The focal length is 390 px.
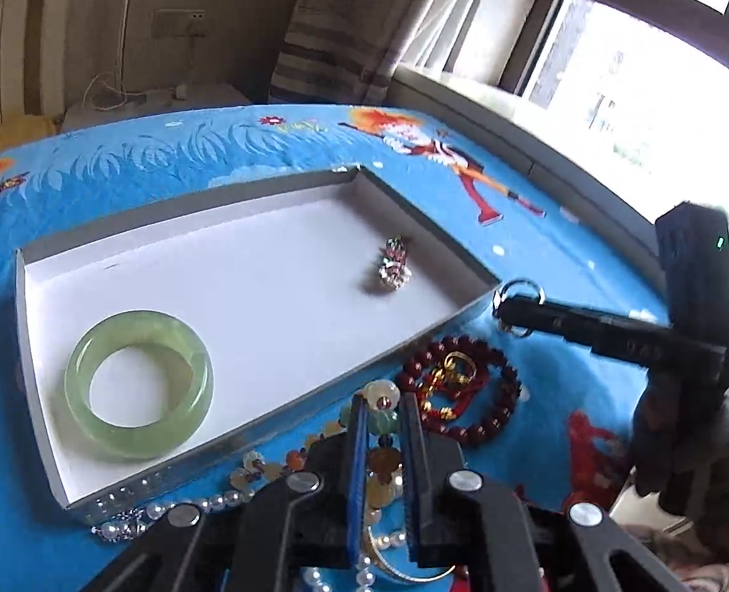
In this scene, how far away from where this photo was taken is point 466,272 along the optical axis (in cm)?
28.6

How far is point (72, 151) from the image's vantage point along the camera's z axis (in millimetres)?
311

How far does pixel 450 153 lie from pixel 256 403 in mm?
469

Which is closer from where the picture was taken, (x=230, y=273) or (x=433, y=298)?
(x=230, y=273)

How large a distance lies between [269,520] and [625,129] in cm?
239.6

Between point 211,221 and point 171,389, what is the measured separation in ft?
0.458

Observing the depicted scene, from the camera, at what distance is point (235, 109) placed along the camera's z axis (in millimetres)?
463

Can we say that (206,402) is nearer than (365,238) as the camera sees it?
Yes

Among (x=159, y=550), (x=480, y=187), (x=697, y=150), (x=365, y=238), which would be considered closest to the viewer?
(x=159, y=550)

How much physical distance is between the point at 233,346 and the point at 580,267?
373 millimetres

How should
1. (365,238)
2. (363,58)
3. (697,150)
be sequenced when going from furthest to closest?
(697,150) → (363,58) → (365,238)

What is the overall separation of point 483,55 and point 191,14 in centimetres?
82.0

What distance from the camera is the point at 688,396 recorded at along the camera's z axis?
6.51 inches

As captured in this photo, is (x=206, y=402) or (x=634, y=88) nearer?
(x=206, y=402)

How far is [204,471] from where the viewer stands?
150mm

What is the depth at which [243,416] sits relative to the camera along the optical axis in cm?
17.8

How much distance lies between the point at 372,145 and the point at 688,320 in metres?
0.408

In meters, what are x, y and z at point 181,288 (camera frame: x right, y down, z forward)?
(-0.114, -0.006, 0.224)

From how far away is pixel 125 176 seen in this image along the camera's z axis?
0.300 meters

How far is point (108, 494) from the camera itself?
0.108 meters

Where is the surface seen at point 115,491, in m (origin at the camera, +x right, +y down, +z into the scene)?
(-0.094, 0.071, 0.110)

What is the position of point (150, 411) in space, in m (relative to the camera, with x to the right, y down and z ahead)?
(-0.105, 0.055, 0.164)

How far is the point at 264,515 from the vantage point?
0.062 meters
